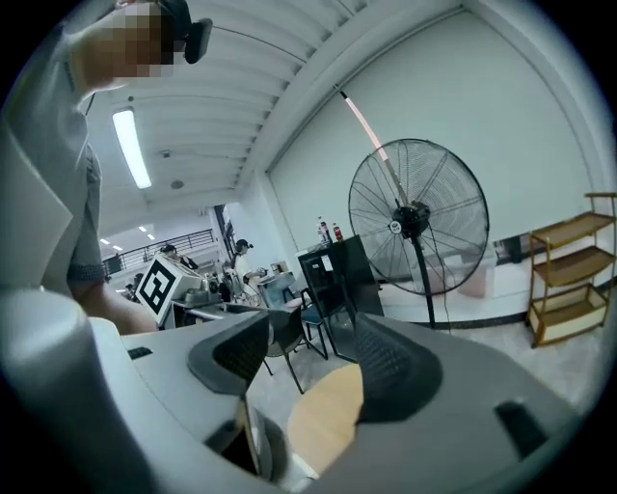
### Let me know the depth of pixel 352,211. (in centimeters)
approx. 88.9 centimeters

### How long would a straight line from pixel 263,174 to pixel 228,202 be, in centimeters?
approx. 117.0 centimeters

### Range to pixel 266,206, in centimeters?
approx. 226.3 centimeters

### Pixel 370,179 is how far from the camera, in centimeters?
approx. 71.7 centimeters

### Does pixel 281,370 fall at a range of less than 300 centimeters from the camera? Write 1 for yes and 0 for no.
1

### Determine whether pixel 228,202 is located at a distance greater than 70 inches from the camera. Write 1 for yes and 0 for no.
1

